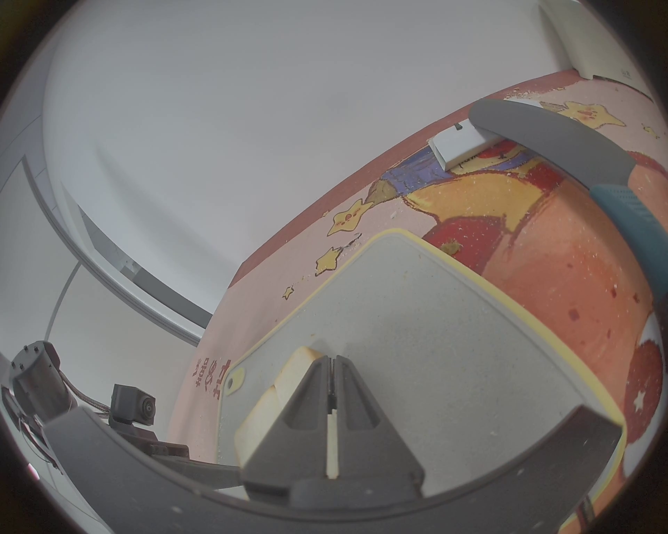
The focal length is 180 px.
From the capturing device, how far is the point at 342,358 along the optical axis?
0.084 metres

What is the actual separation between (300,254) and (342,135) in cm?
22.7

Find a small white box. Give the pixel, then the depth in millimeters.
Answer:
[460, 144], 107 millimeters

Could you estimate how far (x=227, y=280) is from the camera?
71.7cm

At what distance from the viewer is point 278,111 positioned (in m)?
0.254

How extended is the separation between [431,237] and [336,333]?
89 mm

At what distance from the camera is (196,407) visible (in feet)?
0.652

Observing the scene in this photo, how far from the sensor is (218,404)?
160mm

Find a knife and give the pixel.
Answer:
(556, 137)

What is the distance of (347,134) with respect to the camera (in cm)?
27.4

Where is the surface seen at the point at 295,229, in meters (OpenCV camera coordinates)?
(-0.076, -0.076, 0.349)

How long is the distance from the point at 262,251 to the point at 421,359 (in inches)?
18.00

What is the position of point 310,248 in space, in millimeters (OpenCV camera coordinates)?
(-31, -25, 237)

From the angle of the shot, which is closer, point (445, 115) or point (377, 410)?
point (377, 410)

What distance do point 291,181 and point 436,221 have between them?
0.330m

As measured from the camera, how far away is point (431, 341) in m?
0.071

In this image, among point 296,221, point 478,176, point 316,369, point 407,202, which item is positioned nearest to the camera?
point 316,369

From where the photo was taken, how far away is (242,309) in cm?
28.9

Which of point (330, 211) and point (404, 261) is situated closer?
point (404, 261)
